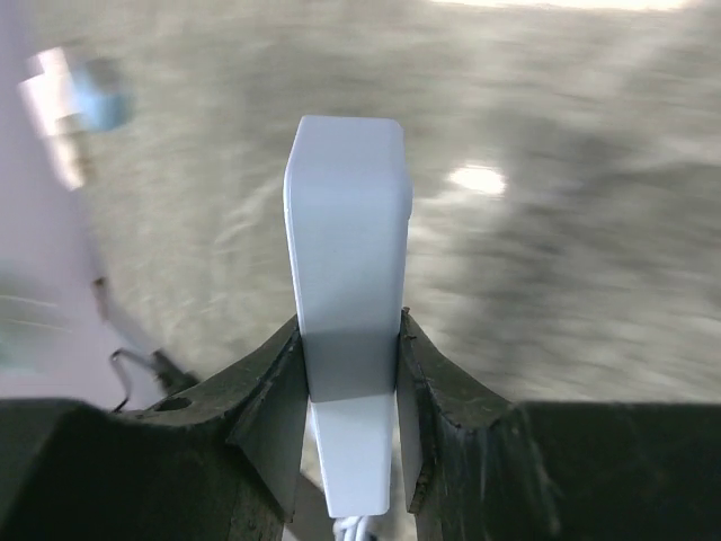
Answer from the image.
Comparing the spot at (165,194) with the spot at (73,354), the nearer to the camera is the spot at (165,194).
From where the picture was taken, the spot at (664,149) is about 14 cm away.
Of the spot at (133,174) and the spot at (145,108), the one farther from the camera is the spot at (133,174).
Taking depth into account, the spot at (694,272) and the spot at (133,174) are 45 cm apart.
